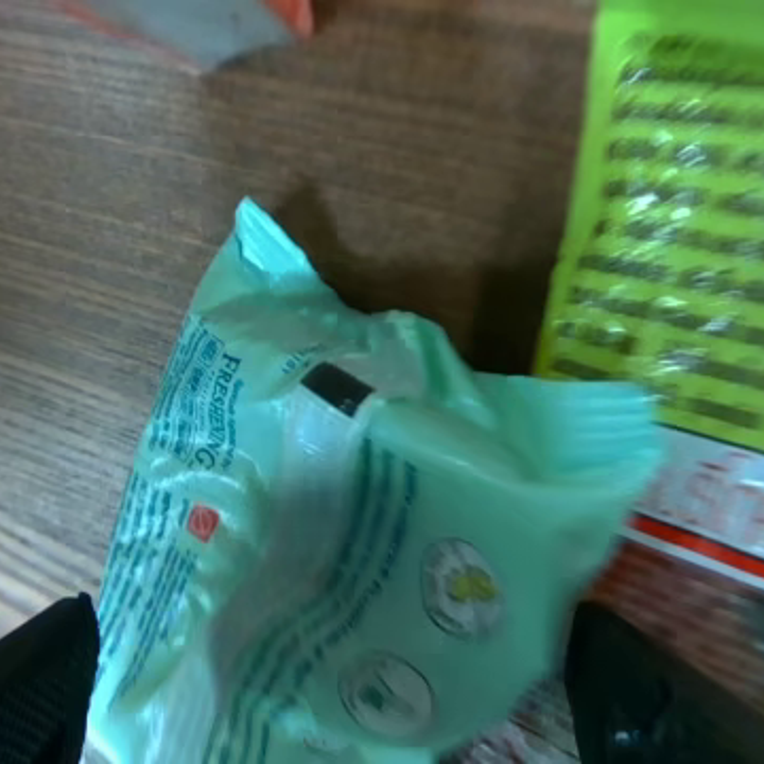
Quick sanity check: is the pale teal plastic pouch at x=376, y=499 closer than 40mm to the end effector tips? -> Yes.
